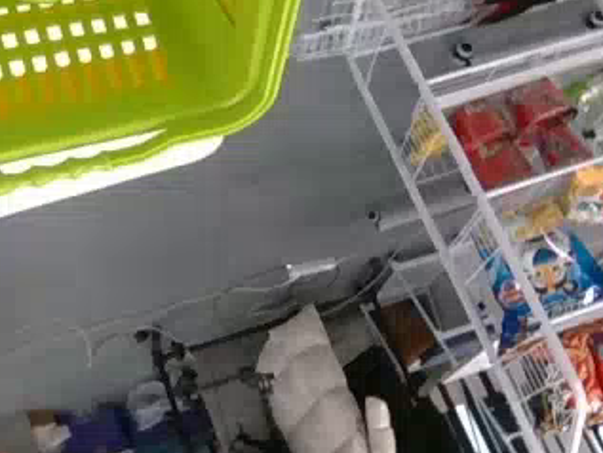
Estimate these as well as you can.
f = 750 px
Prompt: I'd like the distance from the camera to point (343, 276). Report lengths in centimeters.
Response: 365 centimetres

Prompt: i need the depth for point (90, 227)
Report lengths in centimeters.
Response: 243 centimetres

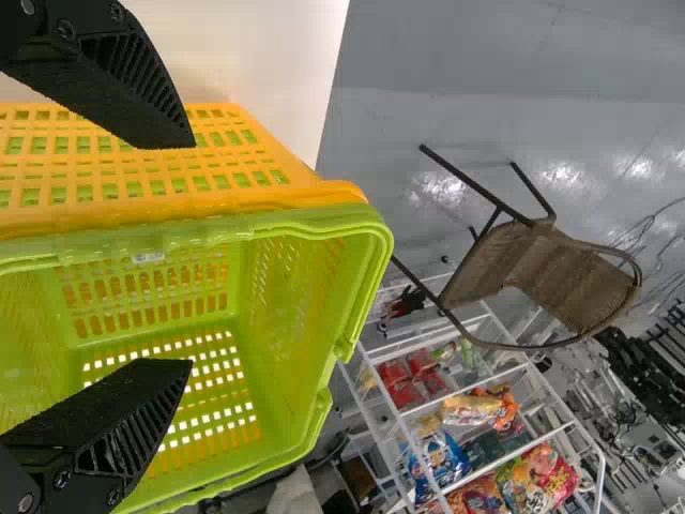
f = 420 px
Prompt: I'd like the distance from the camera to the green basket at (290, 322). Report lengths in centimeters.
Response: 40 centimetres

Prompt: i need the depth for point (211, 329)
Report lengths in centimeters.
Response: 52 centimetres

